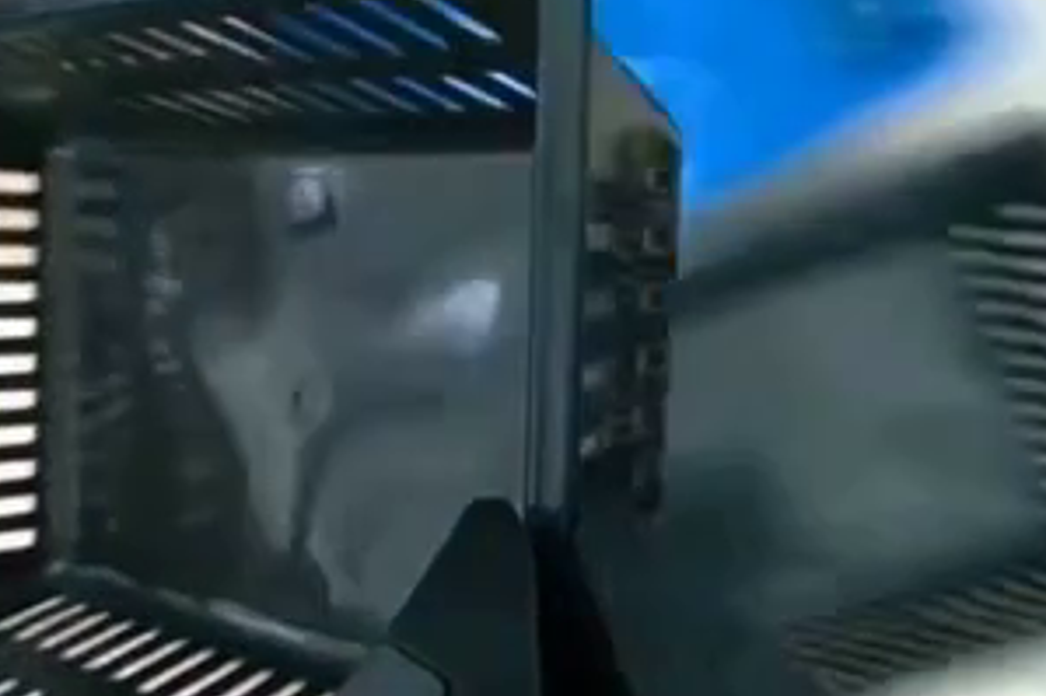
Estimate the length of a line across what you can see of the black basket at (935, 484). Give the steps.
Actual span ≈ 13.5 cm
Edges: (829, 169), (979, 650)
Span in pixels = √((979 − 829)² + (650 − 169)²) = 504 px
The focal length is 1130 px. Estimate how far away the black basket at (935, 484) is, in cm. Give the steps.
Depth = focal length × actual span / span in pixels = 1130 × 13.5 / 504 = 30.3 cm
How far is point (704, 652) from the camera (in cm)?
7.3
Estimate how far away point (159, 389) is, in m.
0.201
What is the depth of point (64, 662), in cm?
18.5
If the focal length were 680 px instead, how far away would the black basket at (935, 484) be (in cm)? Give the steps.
Depth = focal length × actual span / span in pixels = 680 × 13.5 / 504 = 18.2 cm
